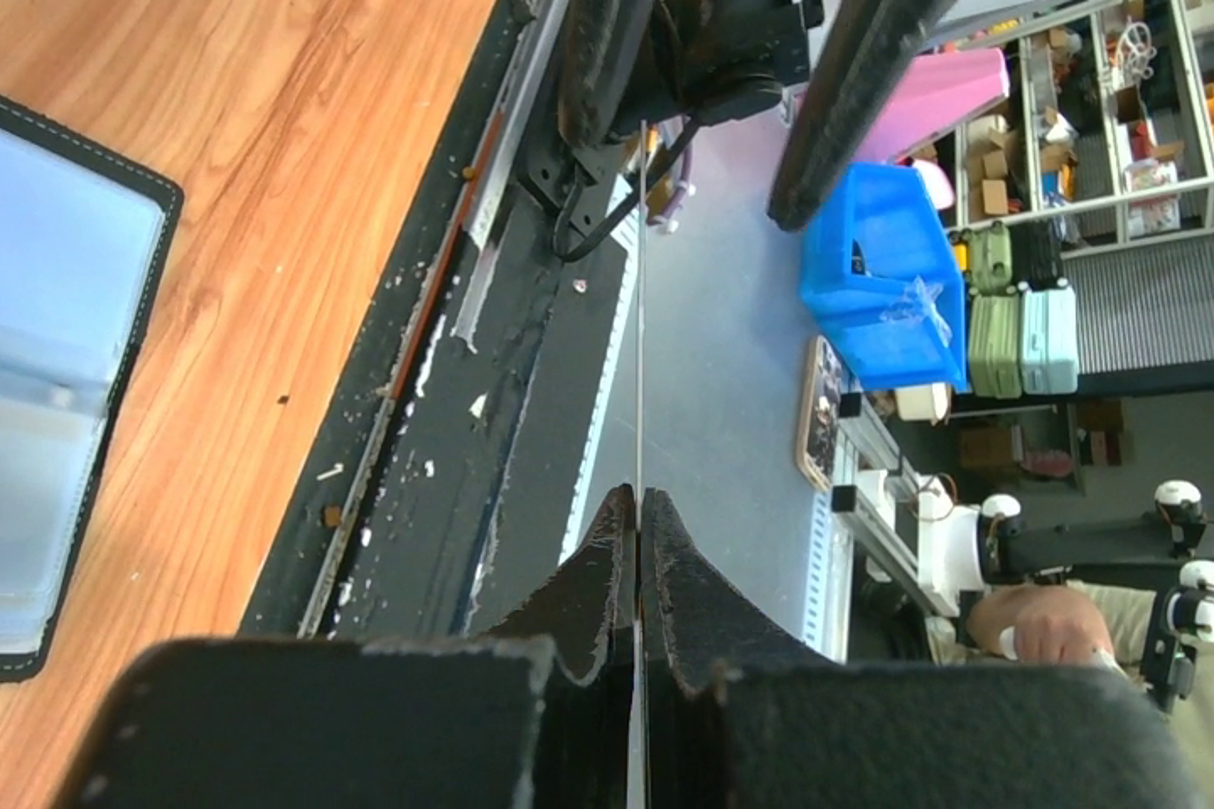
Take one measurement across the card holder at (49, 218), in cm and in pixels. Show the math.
Actual span ≈ 15.2 cm
Edges: (50, 122), (50, 646)
Span in the image = 646 − 122 = 524 px
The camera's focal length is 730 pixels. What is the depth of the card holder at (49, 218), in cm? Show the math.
Depth = focal length × actual span / span in the image = 730 × 15.2 / 524 = 21.2 cm
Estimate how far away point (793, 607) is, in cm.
64.6
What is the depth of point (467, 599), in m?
0.334
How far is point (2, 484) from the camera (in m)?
0.195
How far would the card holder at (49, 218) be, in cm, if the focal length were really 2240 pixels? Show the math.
Depth = focal length × actual span / span in the image = 2240 × 15.2 / 524 = 65.0 cm
